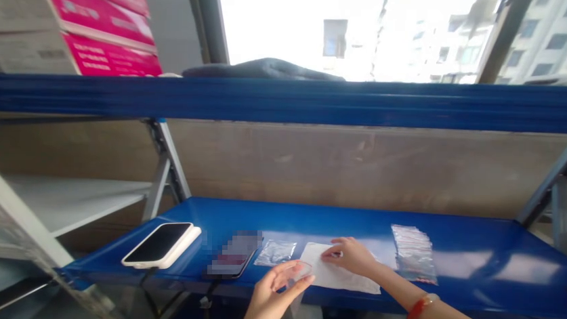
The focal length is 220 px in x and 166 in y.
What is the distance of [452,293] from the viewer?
52.6 cm

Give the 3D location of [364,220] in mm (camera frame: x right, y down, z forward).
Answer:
(253, 250, 610)

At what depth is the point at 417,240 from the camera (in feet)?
1.428

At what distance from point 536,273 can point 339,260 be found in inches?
27.84

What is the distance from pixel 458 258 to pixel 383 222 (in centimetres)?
29.5

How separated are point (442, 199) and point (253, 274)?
1037 mm

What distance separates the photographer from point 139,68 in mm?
354

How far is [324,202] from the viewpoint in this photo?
119.8 centimetres

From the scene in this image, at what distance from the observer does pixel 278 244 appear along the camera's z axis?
1.595ft

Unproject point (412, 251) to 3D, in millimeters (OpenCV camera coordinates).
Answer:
(286, 267, 401)

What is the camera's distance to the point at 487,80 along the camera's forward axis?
2.117 feet

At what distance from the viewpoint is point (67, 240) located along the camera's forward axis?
142.7 cm

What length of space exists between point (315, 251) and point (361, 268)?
143mm

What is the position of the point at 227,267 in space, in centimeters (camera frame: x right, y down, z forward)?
(-11.6, 29.4, 42.3)

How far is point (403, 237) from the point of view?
0.453 m

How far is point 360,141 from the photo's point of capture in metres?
0.978
